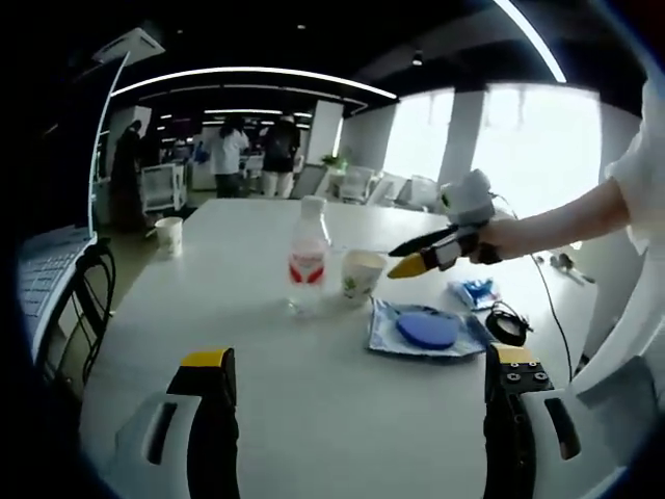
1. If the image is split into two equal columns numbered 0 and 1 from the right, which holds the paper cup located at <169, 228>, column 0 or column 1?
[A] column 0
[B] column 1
[B] column 1
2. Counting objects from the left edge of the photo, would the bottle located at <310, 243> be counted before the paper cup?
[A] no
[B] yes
[A] no
